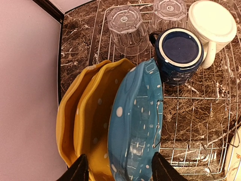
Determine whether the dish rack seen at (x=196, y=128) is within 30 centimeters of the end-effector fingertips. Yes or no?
Yes
